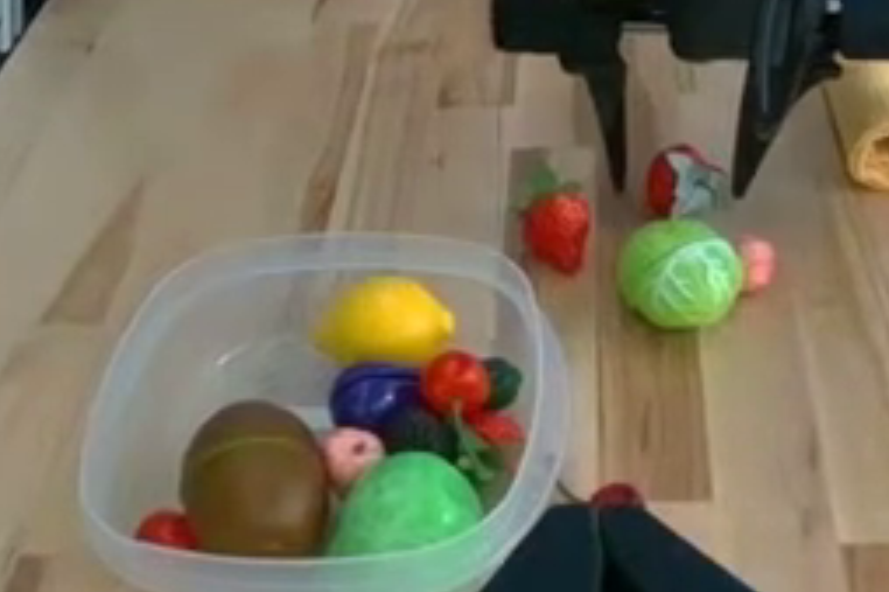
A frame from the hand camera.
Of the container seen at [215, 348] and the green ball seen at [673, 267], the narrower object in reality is the green ball.
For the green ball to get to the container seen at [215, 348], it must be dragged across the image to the left.
